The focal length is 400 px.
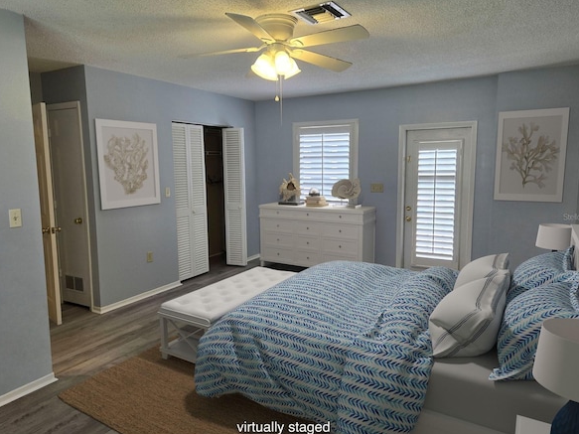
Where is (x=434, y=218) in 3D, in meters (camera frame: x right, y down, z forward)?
(1.77, 0.02, 4.87)

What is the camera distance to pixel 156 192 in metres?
4.41

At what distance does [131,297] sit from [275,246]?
6.64ft

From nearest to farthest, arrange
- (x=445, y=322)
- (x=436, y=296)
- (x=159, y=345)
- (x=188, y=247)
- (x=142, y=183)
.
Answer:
(x=445, y=322), (x=436, y=296), (x=159, y=345), (x=142, y=183), (x=188, y=247)

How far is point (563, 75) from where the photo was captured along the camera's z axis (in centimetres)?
389

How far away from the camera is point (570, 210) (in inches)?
158

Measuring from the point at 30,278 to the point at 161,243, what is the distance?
200cm

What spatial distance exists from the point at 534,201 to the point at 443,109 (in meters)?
1.43

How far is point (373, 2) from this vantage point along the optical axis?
2.32 m

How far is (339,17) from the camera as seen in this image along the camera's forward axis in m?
2.52

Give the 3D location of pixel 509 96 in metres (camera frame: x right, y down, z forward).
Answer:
(2.28, -1.24, 4.13)

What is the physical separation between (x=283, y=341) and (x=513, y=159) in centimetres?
334

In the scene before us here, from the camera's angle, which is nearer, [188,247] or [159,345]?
[159,345]

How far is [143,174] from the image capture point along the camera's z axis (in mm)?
4251

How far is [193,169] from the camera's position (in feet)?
16.5

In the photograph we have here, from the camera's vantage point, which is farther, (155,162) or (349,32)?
(155,162)

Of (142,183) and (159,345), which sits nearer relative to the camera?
(159,345)

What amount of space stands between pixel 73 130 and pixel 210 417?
3.01 m

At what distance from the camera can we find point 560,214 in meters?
4.05

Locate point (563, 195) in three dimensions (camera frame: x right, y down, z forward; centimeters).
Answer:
(274, -22, 400)

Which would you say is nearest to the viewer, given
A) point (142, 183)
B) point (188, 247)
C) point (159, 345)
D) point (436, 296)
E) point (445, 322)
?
point (445, 322)

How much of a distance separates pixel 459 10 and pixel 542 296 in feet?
5.76

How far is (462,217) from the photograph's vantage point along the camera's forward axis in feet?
15.4
